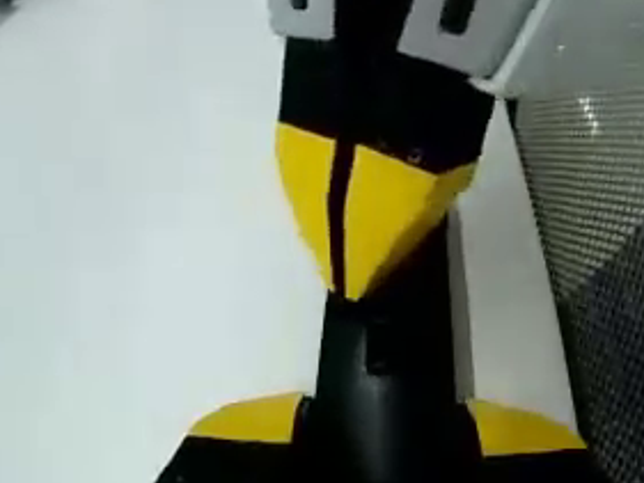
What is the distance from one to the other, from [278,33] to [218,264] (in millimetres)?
89

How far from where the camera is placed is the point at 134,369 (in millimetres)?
149

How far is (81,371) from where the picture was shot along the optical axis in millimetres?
148

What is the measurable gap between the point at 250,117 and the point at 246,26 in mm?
102

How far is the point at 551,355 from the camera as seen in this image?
5.43 inches

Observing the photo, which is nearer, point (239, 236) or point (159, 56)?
point (239, 236)

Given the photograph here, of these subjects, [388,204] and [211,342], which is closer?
[388,204]

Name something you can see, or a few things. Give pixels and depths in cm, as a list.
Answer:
- slim black remote (402,349): 12.2 cm
- white table (1,326): 16.0 cm

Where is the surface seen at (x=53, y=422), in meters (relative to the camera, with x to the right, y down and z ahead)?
(-0.090, 0.063, 0.137)

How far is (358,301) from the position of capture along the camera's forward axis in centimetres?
13.4

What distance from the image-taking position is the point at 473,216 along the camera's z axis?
0.177 m

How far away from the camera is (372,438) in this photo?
0.106 m

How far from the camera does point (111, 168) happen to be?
0.696ft

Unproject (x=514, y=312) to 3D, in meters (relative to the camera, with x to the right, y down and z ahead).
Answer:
(0.062, 0.025, 0.149)

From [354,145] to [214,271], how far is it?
3.23 inches

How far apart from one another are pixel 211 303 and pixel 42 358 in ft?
0.226

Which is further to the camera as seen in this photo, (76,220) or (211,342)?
(76,220)

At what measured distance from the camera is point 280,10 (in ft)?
0.364
